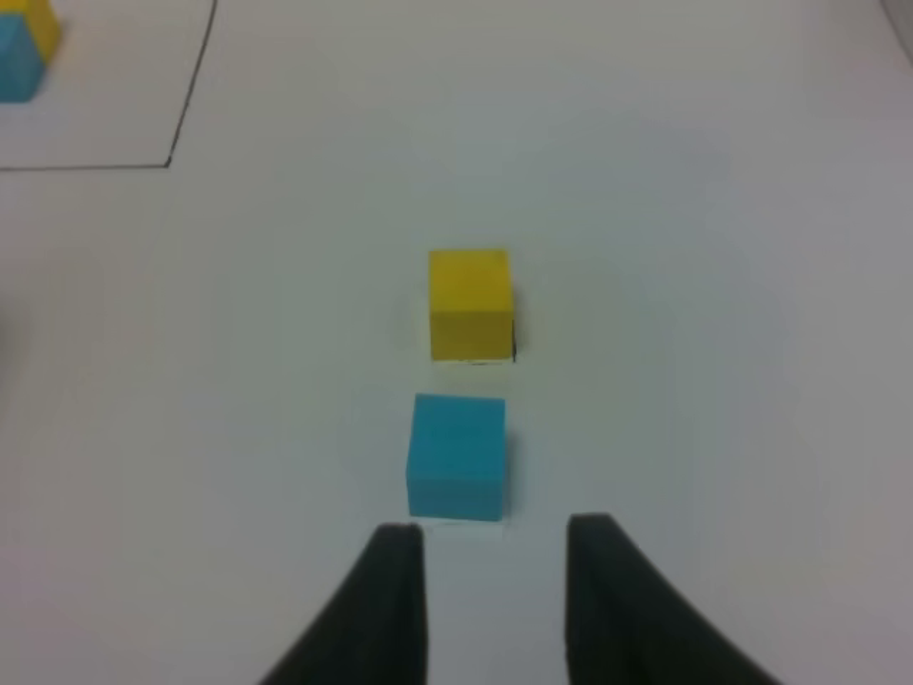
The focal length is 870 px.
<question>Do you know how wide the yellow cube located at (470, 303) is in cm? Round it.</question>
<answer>4cm</answer>
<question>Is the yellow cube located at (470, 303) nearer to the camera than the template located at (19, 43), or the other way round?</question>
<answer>the yellow cube</answer>
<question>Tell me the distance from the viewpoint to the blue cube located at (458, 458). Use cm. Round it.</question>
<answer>37cm</answer>
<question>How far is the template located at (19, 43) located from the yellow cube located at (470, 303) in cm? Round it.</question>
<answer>38cm</answer>
